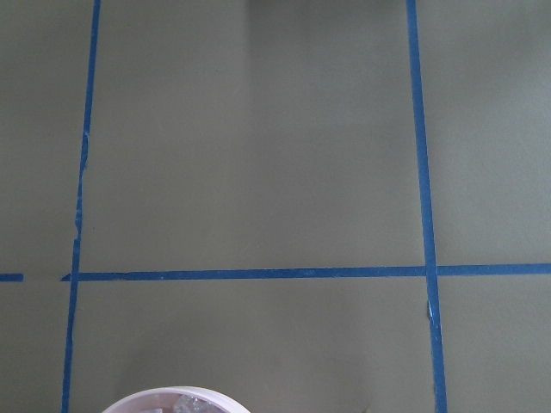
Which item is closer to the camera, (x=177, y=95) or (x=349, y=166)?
(x=349, y=166)

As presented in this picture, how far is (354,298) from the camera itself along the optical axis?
40.8 cm

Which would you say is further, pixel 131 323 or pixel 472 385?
pixel 131 323

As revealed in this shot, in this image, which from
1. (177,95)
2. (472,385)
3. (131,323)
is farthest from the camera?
(177,95)

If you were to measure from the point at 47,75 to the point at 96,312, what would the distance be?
325mm

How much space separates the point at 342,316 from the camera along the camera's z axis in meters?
0.407

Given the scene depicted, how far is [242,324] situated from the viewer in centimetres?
42.6

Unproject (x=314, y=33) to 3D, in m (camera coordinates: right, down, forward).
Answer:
(0.045, -0.202, 0.467)

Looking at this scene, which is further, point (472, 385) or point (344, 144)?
point (344, 144)

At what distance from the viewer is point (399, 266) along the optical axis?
0.404 metres

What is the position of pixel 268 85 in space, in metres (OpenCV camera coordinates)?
(-0.010, -0.141, 0.468)

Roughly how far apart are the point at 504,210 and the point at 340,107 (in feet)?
0.654

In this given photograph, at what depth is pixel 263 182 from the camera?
1.474ft

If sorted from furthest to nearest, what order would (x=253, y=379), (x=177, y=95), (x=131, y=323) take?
1. (x=177, y=95)
2. (x=131, y=323)
3. (x=253, y=379)

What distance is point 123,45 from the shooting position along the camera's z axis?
51.9cm

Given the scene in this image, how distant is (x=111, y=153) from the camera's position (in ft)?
1.625

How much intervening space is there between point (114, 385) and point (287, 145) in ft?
1.084

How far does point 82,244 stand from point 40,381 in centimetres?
16.4

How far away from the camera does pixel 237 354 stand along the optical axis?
422 mm

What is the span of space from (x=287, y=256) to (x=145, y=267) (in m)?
0.166

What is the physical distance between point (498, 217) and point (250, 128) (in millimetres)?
279

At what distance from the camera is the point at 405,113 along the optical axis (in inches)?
16.93

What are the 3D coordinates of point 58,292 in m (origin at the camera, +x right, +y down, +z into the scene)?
(-0.262, 0.106, 0.477)
